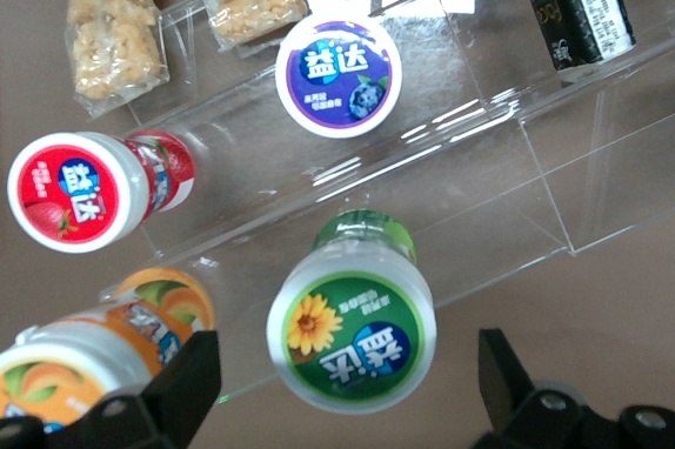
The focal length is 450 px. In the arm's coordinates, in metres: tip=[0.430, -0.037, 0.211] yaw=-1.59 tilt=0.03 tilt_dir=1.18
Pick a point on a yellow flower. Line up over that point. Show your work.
Yellow flower: pixel (312, 324)
Spot straight below the gripper: (353, 334)
Offset right in the picture: about -0.011 m
Offset up in the picture: about 0.009 m
Picture right, in the arm's axes = (cos(yaw), sin(yaw)) = (cos(-1.59), sin(-1.59)) = (-0.019, -1.000)
Picture up, in the arm's axes = (-sin(yaw), cos(yaw)) = (1.000, -0.019)
Move = offset right * picture right + offset up * picture up = -0.011 * (-0.019, -1.000) + 0.009 * (1.000, -0.019) = (0.009, 0.011) m
Goal = tip + move = (0.430, -0.037) + (0.009, 0.011) = (0.439, -0.026) m
Length of the move = sqrt(0.009^2 + 0.011^2) = 0.014 m
Already lined up (within 0.02 m)? 0.014 < 0.02, so yes
